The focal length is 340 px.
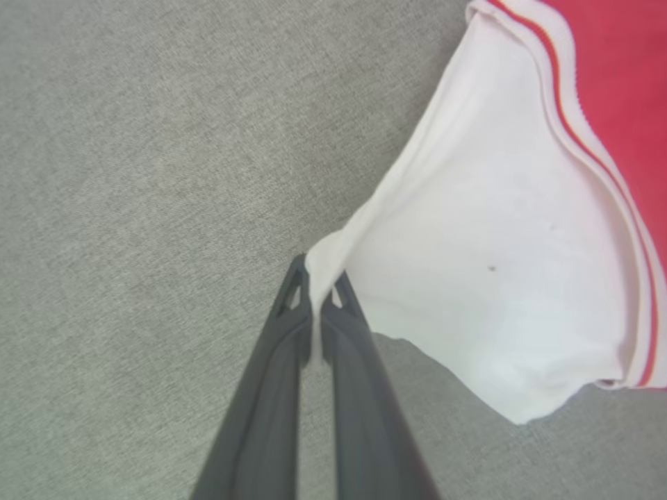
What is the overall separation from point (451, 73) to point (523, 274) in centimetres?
8.7

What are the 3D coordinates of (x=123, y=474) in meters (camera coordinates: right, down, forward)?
(-0.097, 0.105, 0.154)

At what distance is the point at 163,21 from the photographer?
16.0 centimetres

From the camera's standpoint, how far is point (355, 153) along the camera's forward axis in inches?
5.82

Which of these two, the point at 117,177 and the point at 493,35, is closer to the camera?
the point at 493,35

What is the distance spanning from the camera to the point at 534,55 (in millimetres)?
135

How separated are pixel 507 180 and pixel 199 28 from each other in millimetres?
159

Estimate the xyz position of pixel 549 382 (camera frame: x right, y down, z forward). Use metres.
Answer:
(0.087, 0.053, 0.136)

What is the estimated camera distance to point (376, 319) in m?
0.140

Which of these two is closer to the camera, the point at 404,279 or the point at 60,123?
the point at 404,279

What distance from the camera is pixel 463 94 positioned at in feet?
0.449

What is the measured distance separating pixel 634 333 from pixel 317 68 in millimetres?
172

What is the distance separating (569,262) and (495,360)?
0.049m

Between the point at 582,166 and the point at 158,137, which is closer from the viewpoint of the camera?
the point at 582,166

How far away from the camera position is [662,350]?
131 millimetres

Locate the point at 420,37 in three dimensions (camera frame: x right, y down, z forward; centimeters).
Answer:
(3.9, -9.5, 14.7)

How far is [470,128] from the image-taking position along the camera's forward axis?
0.138 meters

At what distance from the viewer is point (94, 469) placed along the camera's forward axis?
0.155m

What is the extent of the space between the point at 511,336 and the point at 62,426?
0.680ft

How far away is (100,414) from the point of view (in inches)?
6.09
